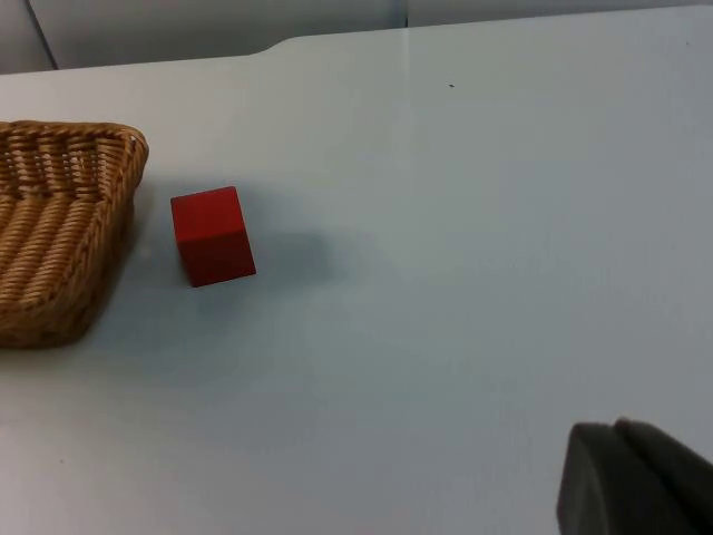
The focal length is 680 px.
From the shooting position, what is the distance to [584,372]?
17.32 inches

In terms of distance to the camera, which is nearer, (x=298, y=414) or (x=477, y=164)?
(x=298, y=414)

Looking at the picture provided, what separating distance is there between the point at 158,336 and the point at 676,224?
399 millimetres

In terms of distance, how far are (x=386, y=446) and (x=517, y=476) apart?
7.8 centimetres

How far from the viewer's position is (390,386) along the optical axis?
44.1 centimetres

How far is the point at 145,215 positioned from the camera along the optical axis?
569mm

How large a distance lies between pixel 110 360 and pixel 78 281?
61 mm

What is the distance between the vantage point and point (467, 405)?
0.428m

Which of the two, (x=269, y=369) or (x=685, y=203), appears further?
(x=685, y=203)

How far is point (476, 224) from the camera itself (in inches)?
21.30

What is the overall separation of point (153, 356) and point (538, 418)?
258mm

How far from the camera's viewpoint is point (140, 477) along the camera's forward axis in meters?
0.406

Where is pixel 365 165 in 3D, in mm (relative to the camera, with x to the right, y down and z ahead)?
(9, -108, 600)

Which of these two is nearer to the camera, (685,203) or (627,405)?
(627,405)

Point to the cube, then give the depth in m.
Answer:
[213, 234], 0.479 m

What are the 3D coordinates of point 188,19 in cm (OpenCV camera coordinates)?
(-18.6, -29.9, 76.5)

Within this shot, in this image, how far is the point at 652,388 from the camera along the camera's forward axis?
1.410 ft

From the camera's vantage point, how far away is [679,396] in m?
0.425
